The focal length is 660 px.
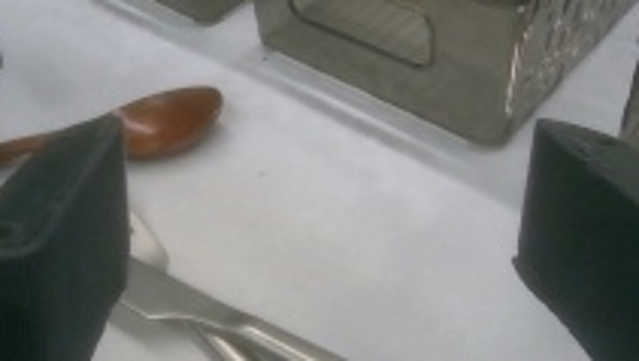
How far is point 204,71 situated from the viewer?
0.357 m

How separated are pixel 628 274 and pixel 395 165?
216mm

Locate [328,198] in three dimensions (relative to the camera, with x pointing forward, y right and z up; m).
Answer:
(0.288, 0.003, -0.007)

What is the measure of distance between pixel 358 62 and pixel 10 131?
18.5 centimetres

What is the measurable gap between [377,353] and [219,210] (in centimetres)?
9.3

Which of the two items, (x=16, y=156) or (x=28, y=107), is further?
(x=28, y=107)

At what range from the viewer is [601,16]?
0.323 metres

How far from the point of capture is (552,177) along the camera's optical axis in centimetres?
9.7

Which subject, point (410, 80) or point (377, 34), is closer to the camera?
point (410, 80)

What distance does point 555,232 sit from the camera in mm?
97

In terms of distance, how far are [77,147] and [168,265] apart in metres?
0.196

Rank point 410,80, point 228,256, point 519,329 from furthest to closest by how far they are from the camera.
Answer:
point 410,80, point 228,256, point 519,329

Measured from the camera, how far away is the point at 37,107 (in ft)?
1.139

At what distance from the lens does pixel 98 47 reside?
0.382 metres

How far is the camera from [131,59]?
1.216ft

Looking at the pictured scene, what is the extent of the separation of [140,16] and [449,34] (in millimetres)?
216

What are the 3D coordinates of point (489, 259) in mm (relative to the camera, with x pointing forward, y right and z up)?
(261, 64, -29)

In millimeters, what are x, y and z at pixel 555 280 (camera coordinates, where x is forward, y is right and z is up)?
(98, 33, -14)

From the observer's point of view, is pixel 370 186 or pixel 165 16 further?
pixel 165 16

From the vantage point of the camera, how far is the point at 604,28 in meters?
0.336

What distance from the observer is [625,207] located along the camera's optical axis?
8.3 cm

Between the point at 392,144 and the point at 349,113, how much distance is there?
29mm

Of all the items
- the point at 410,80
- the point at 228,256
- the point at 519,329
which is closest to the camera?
the point at 519,329
